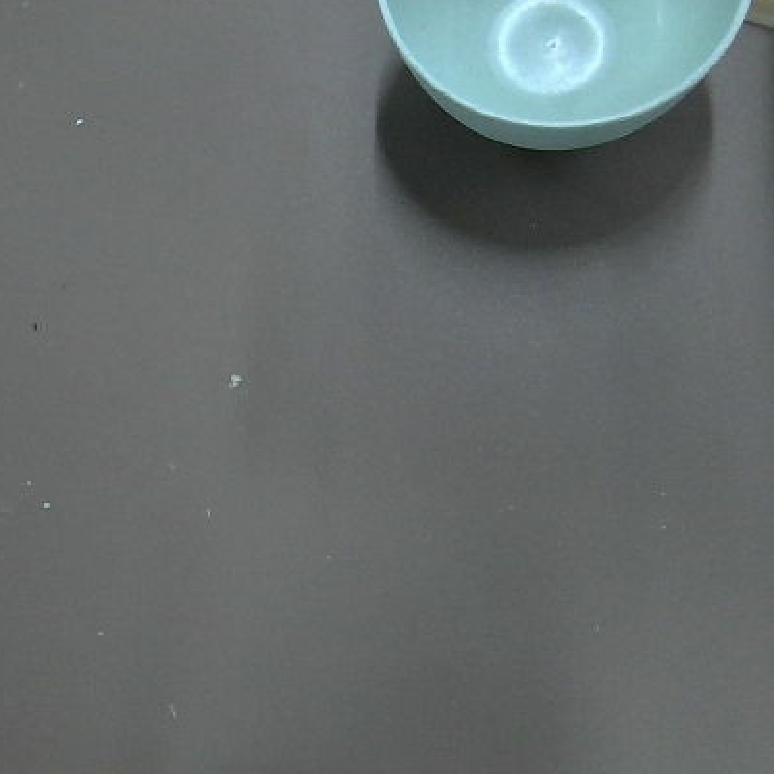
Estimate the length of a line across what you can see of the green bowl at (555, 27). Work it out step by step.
True span ~ 12.1 cm
Edges: (389, 30), (736, 30)
Span in the image = 736 - 389 = 347 px
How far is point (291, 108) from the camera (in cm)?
37.9
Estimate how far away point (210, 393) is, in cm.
35.5
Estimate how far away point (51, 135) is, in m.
0.388
